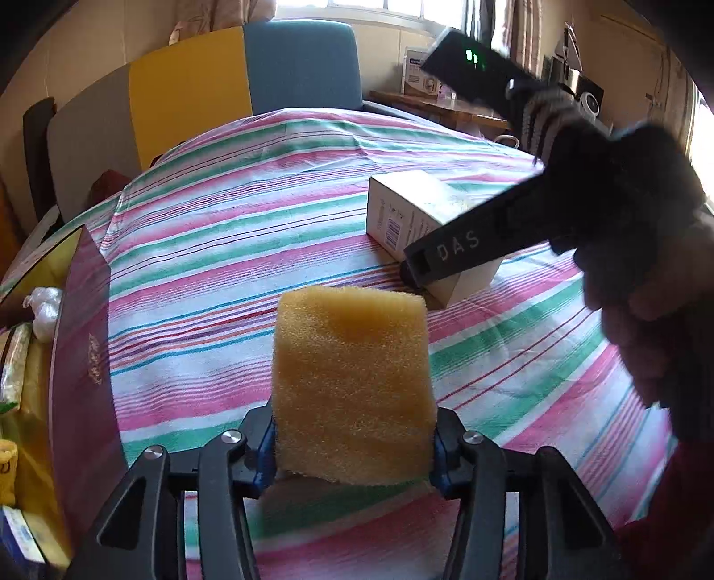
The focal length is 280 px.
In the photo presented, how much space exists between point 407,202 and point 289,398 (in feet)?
0.446

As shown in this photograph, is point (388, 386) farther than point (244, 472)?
Yes

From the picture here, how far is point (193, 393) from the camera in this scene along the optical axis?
0.120 meters

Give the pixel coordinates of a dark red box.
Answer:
[85, 357]

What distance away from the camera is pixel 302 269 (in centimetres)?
18.5

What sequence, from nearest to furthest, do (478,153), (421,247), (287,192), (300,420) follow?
(300,420), (421,247), (287,192), (478,153)

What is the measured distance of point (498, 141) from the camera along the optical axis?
0.796m

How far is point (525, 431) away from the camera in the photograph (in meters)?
0.111

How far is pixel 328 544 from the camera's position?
0.080m

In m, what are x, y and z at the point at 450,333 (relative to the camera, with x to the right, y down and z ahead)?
(0.059, 0.013, 0.154)

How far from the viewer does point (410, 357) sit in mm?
87

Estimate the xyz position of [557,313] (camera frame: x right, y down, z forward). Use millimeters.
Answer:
(156, 1, 166)

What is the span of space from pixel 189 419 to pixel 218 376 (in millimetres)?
28

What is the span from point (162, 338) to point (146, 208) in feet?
0.746

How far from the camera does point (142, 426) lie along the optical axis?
103mm

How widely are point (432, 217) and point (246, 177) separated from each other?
0.236 m

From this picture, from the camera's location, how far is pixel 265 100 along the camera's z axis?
2.026 ft

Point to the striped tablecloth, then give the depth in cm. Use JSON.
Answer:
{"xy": [223, 249], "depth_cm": 19.8}

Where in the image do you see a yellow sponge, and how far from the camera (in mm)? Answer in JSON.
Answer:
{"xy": [352, 391], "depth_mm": 84}

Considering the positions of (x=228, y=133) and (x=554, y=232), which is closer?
(x=554, y=232)
